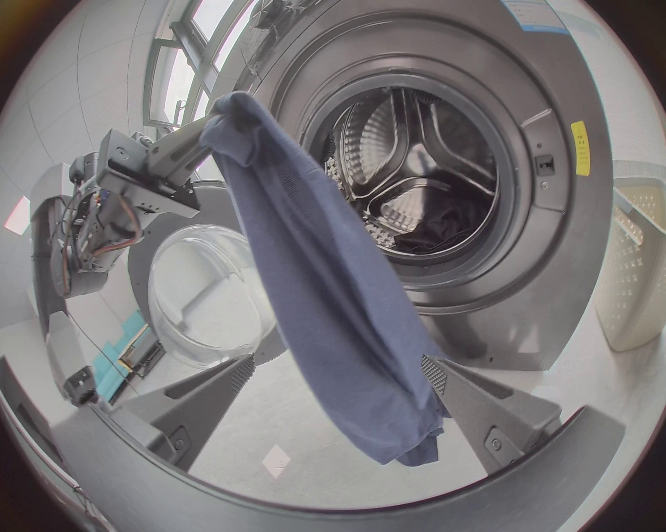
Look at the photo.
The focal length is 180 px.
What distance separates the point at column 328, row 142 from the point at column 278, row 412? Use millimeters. approx 800 millimeters
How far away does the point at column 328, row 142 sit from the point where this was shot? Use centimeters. It's roughly 26.3 centimeters from the lens.
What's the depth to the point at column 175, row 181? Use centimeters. The point at column 175, row 181 sits about 11.4 centimeters away.
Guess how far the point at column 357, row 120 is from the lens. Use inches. Roughly 17.1 inches from the viewpoint.
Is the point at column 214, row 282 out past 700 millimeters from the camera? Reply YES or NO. NO.
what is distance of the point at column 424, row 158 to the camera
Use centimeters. It's 38.7 centimeters away.
